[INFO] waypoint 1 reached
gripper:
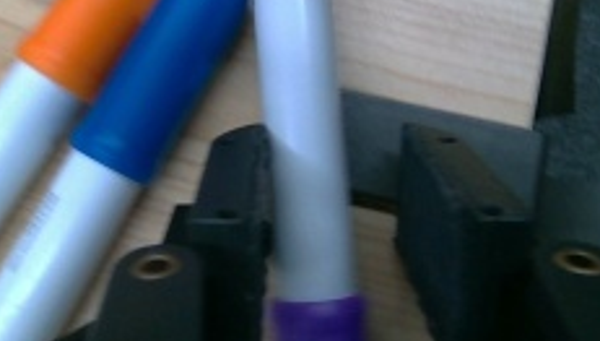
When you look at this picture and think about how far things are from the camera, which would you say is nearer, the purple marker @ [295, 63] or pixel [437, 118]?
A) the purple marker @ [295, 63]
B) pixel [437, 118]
A
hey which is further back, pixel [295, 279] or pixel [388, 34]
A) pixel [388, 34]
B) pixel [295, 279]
A
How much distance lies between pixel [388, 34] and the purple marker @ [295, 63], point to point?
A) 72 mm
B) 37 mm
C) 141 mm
B
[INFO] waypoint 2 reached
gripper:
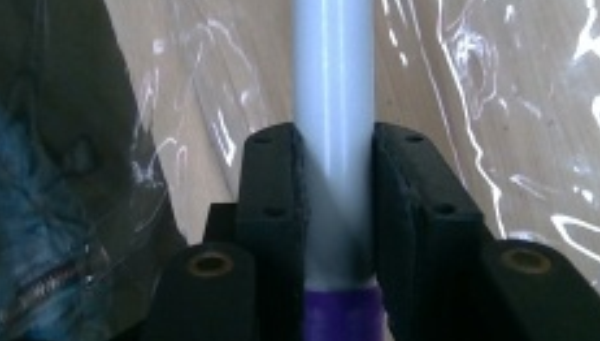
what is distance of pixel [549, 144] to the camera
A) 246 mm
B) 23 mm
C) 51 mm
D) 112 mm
A
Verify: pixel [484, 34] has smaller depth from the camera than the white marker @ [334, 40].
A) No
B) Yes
A
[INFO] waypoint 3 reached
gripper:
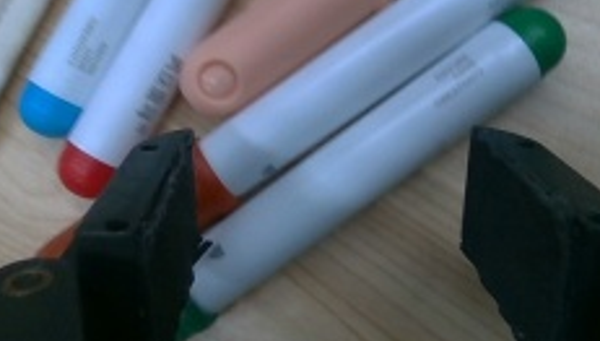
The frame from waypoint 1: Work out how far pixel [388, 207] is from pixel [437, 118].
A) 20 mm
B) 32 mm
A
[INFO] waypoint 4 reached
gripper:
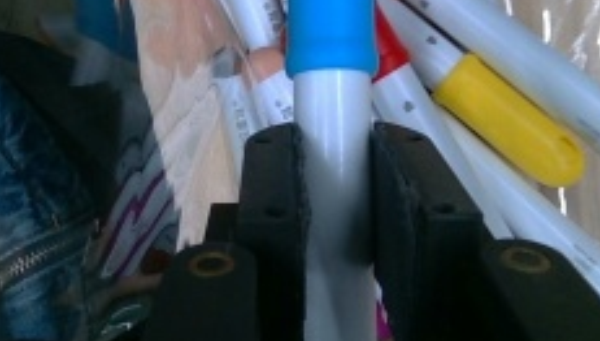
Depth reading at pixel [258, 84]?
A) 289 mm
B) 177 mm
B
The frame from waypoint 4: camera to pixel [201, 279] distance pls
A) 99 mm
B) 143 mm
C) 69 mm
C
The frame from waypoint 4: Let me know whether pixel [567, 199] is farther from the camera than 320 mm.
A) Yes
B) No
B
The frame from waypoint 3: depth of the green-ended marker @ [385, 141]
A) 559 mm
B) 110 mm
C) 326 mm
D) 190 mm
B
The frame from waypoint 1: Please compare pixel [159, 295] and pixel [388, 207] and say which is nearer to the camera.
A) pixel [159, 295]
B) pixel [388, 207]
A
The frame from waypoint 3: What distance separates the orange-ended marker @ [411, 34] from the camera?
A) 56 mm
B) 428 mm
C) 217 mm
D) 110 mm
D
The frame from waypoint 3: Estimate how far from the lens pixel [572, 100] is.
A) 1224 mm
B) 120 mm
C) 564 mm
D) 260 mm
B
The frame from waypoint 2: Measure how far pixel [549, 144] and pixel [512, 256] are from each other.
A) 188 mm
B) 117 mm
A
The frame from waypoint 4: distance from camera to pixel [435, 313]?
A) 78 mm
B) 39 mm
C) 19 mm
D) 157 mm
A
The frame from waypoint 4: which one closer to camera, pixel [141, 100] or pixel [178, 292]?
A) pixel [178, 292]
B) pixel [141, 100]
A
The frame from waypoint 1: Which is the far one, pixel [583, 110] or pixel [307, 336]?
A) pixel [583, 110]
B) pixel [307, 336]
A
